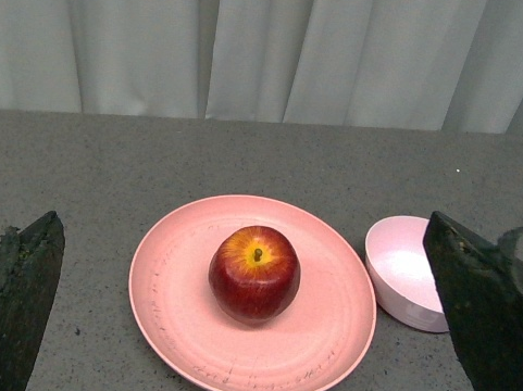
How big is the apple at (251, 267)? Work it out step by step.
True size ≈ 7.6 cm
Opposite edges: (234, 233), (275, 315)
Apparent size = √((275 − 234)² + (315 − 233)²) = 92 px
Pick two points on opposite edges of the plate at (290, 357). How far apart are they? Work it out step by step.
True size ≈ 22.3 cm
Opposite edges: (129, 294), (374, 300)
Apparent size = √((374 − 129)² + (300 − 294)²) = 245 px
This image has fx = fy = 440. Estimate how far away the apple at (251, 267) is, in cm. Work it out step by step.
Depth = focal length × true size / apparent size = 440 × 7.6 / 92 = 36.3 cm
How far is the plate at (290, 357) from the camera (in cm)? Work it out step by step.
Depth = focal length × true size / apparent size = 440 × 22.3 / 245 = 40.0 cm
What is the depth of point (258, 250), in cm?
36.8
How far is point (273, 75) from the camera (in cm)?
66.6
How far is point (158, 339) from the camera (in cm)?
36.4
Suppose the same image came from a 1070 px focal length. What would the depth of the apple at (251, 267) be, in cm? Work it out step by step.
Depth = focal length × true size / apparent size = 1070 × 7.6 / 92 = 88.4 cm
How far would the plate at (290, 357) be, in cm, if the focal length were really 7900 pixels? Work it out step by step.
Depth = focal length × true size / apparent size = 7900 × 22.3 / 245 = 719.1 cm
